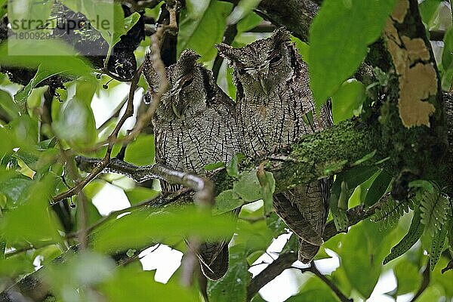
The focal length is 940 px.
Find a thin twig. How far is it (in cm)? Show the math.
Pixel: (155, 173)
Edge pixels: (75, 158), (213, 189)
Span in the image = √((213 − 75)² + (189 − 158)²) = 141 px
Physical span ≈ 12.9 cm
Distance = focal length × physical span ÷ span in the image = 940 × 12.9 ÷ 141 = 86.0 cm
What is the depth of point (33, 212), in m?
0.58
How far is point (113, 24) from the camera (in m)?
0.89
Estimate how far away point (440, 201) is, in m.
0.88
